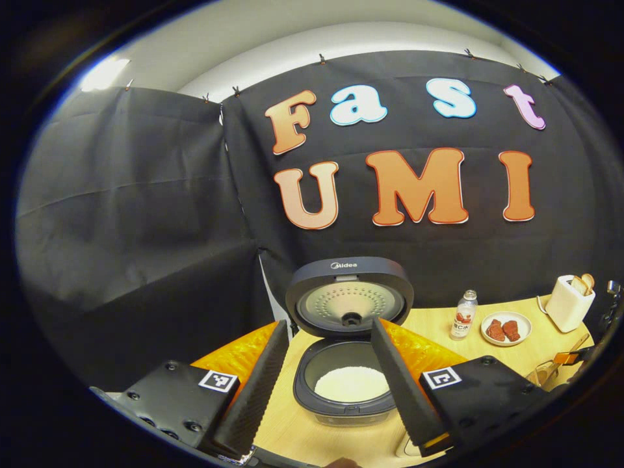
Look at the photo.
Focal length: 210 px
Is pixel (364, 118) more in the foreground than the small bottle? Answer in JSON.
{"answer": false}
Report the depth value at pixel (243, 217). Use centimeters. Answer in JSON.
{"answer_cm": 109.4}
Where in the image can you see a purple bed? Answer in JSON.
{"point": null}
Depth to the rice cooker at (348, 383), please. Use centimeters. Answer in JSON.
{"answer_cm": 37.2}
pixel (457, 301) further than 40 centimeters from cam
Answer in JSON.
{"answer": true}
